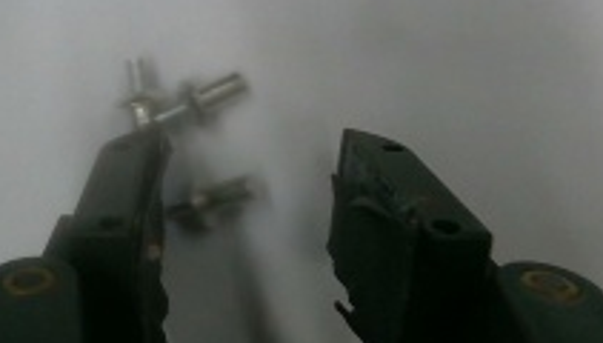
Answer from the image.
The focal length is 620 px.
Depth of the spot at pixel (92, 84) from the viewer? No need to be exact. Say it as you would aloud. -> one hundred eleven millimetres
dist the spot at pixel (92, 84) to the spot at pixel (404, 44)? No need to be exact. Say it as you would aloud. -> fifty-eight millimetres
Estimate the distance between the camera and the spot at pixel (404, 44). No need to be exact. Say it as you would aloud. -> one hundred twenty millimetres
I'm trying to figure out if the spot at pixel (187, 212) or the spot at pixel (361, 172) is closer to the camera. Which? -> the spot at pixel (361, 172)
I want to know how far the spot at pixel (21, 304) is from the spot at pixel (92, 78). No need to be exact. Say it as you would aloud. -> sixty-one millimetres
How far off is the spot at pixel (321, 270) from whoever took this picture? No need to be exact. Say it as you would aloud. -> one hundred seventeen millimetres
